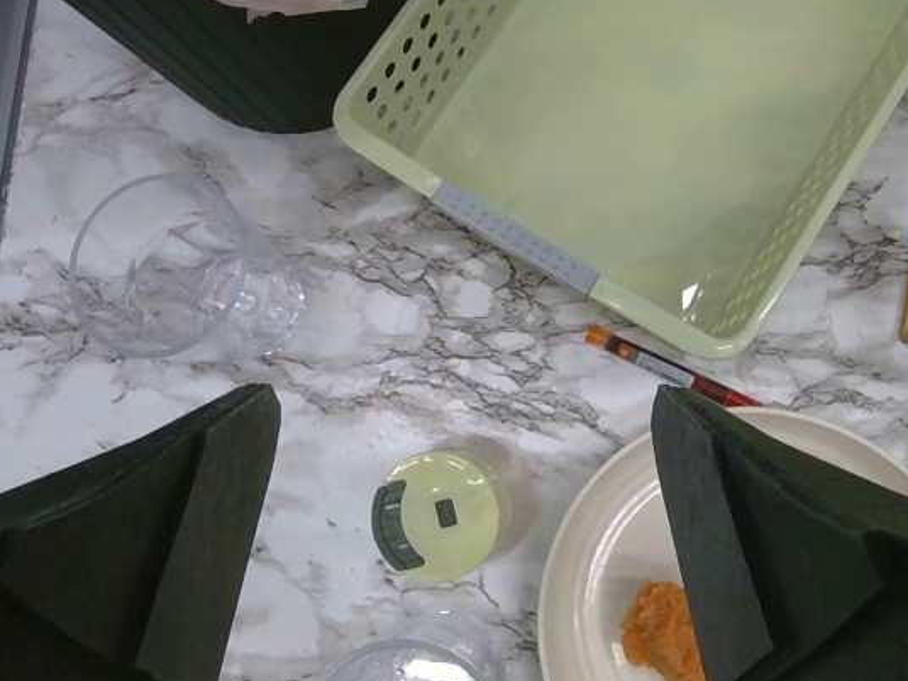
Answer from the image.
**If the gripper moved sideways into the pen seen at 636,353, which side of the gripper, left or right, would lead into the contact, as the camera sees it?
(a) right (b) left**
(a)

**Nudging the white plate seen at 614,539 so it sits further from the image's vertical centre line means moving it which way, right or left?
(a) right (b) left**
(a)

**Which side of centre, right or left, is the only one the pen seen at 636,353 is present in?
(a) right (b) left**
(a)

